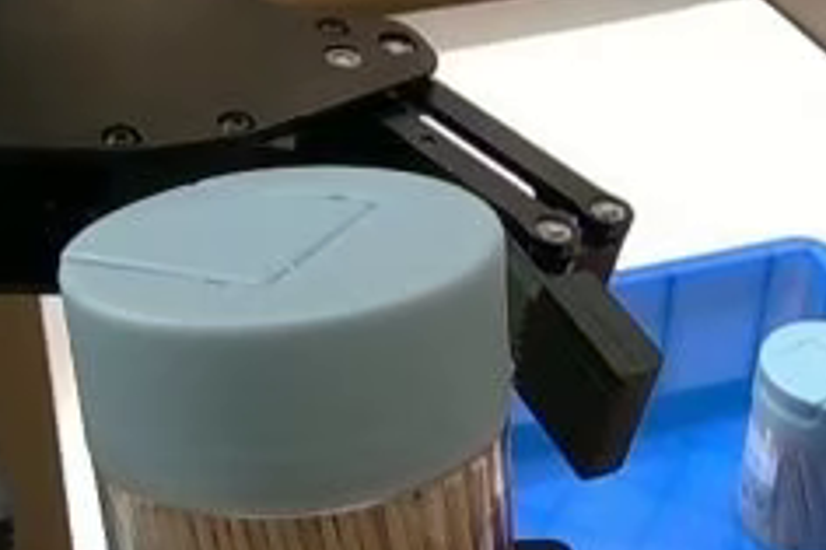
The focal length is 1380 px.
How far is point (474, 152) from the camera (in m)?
0.20
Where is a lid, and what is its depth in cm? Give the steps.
Location: (288, 338)
Endpoints: (76, 356), (505, 327)
Size in the image = √((505 − 76)² + (356 − 327)²) = 430 px
True size ≈ 4.4 cm
Distance from the camera = focal length × true size ÷ size in the image = 1380 × 4.4 ÷ 430 = 14.1 cm
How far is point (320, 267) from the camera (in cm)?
13.7
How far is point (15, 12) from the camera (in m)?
0.20
